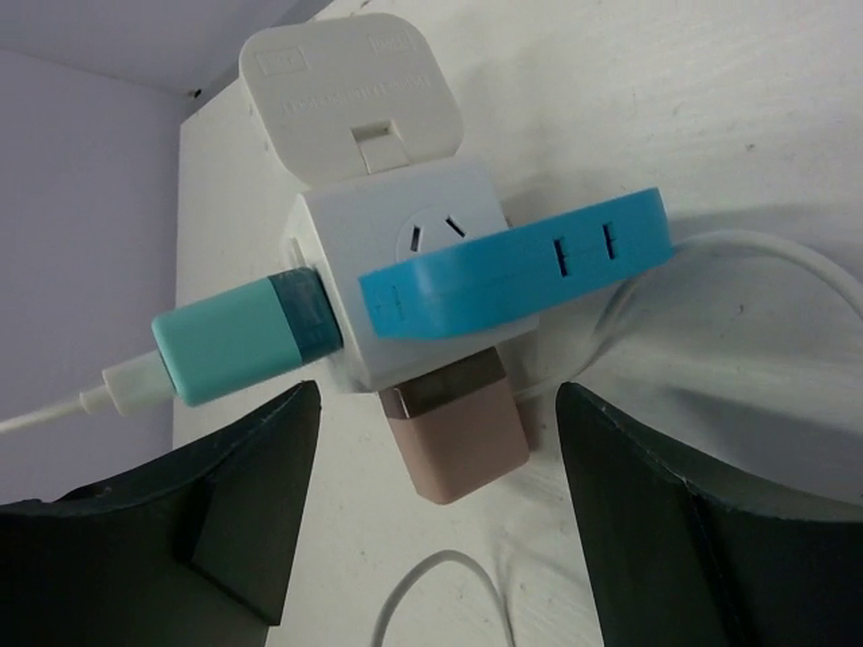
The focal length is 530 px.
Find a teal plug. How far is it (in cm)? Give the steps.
Pixel: (225, 343)
Edges: (165, 365), (329, 304)
Span in pixels = √((329 − 165)² + (365 − 304)²) = 175 px
Physical span ≈ 4.5 cm
Depth = focal length × physical span / span in pixels = 530 × 4.5 / 175 = 13.6 cm
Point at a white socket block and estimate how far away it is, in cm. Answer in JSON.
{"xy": [352, 228], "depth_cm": 14.1}
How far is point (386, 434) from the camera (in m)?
0.276
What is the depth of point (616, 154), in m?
0.166
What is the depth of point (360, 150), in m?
0.160
